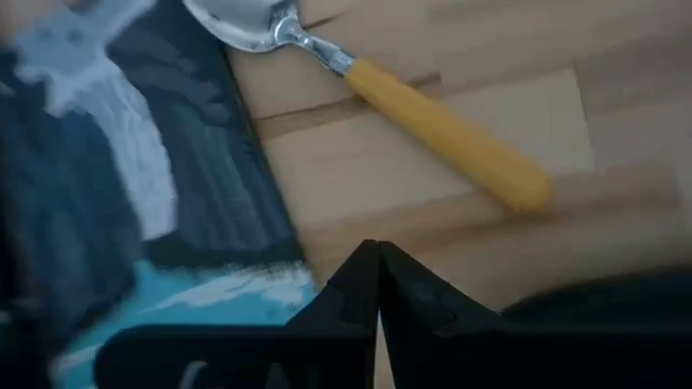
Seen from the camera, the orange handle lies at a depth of 139 mm.
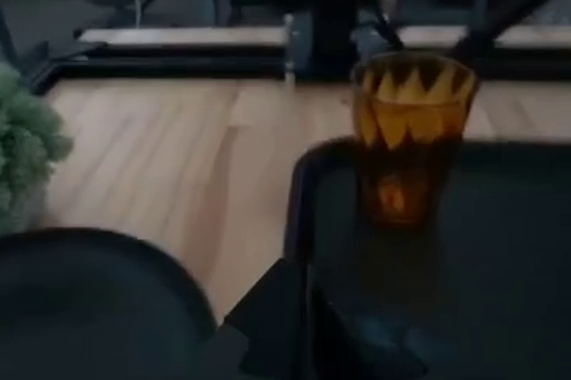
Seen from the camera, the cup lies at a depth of 385 mm.
